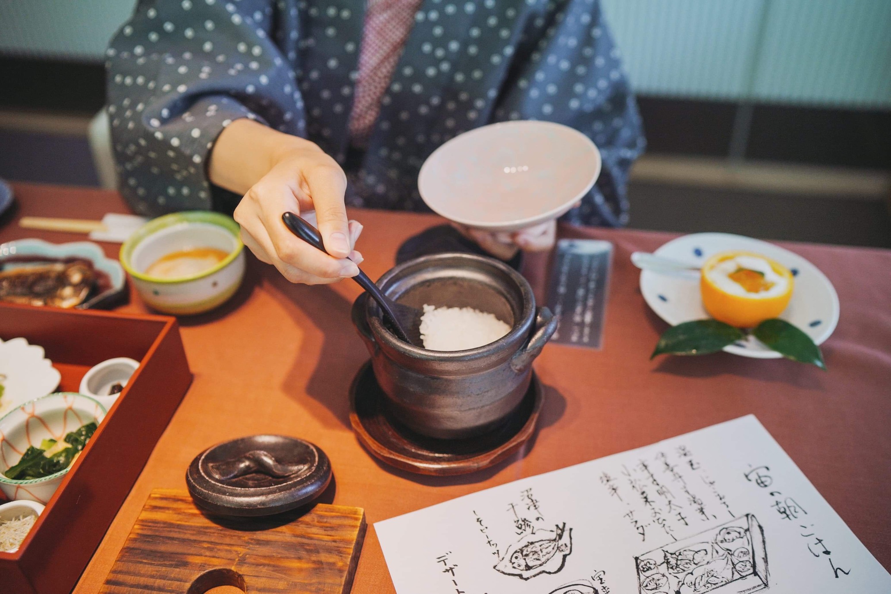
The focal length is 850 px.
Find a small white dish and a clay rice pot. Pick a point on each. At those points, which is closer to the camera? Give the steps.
Small white dish: pixel (689, 299), depth ≈ 81.4 cm
Clay rice pot: pixel (455, 372), depth ≈ 61.2 cm
Depths: 61.2 < 81.4
Closer to the camera: clay rice pot
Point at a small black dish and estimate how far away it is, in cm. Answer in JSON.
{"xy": [433, 449], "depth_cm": 67.7}
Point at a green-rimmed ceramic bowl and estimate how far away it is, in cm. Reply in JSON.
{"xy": [181, 240], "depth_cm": 86.4}
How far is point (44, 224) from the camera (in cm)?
94.7
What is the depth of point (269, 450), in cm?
67.0
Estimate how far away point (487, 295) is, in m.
0.700
